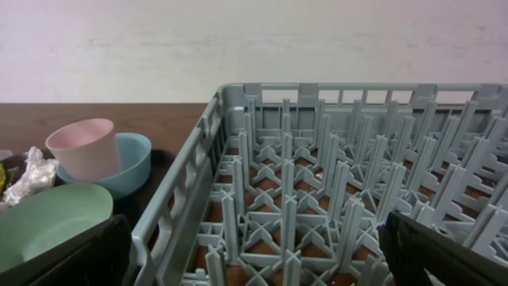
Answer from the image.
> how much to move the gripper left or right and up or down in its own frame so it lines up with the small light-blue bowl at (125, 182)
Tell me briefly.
The gripper should go 6.6 inches left and 4.6 inches down.
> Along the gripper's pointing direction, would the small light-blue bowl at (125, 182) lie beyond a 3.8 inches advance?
Yes
